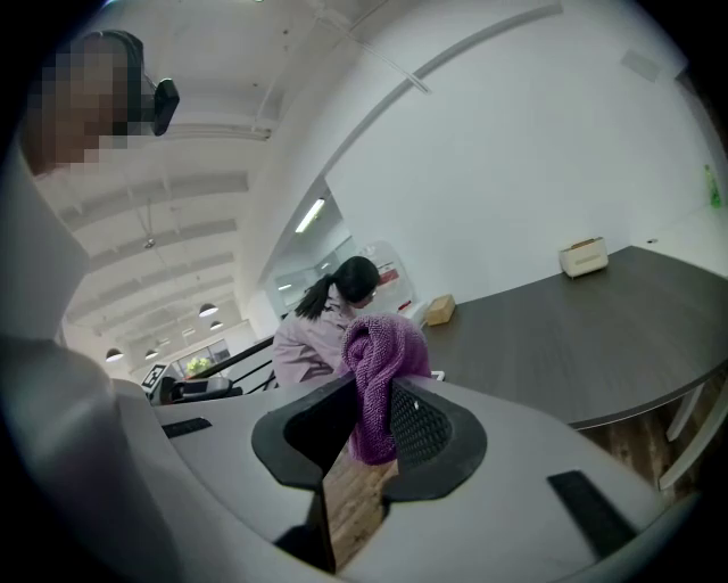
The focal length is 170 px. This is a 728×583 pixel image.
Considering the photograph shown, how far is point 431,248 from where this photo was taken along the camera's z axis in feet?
3.132

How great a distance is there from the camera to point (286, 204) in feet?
5.664

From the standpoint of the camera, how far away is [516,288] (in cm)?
70.8

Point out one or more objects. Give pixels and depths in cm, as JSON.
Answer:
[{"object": "cloth", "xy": [382, 359], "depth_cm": 9.4}]

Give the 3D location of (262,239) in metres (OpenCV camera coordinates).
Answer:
(-1.742, -0.795, 2.462)

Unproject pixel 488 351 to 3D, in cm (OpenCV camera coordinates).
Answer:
(35.9, 18.9, 44.3)

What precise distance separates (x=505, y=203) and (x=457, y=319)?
60.4 cm

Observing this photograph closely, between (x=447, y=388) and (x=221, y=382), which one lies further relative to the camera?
(x=221, y=382)

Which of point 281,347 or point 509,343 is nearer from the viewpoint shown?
point 509,343

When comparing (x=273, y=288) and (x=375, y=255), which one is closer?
(x=375, y=255)

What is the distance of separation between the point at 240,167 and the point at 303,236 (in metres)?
2.156

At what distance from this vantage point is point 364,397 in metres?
0.093

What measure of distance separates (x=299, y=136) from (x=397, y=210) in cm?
137.1

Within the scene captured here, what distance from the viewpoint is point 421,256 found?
1.012 meters

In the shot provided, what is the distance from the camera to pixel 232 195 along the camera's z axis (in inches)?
96.45

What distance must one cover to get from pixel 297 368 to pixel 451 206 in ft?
3.635

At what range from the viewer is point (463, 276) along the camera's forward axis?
88.2 cm

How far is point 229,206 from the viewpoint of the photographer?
8.786ft
